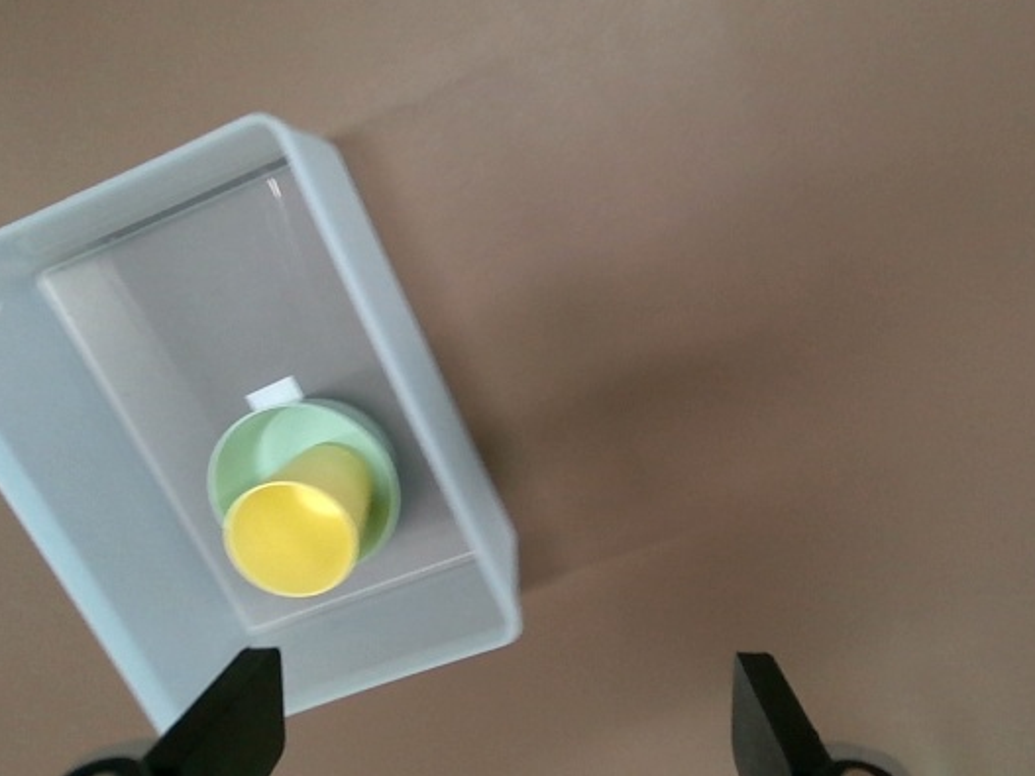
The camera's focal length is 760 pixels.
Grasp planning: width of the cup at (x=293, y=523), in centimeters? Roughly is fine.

9

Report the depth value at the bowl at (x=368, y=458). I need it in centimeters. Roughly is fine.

53

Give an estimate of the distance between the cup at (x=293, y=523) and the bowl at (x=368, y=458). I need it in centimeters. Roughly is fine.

8

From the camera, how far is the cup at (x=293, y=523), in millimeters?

457

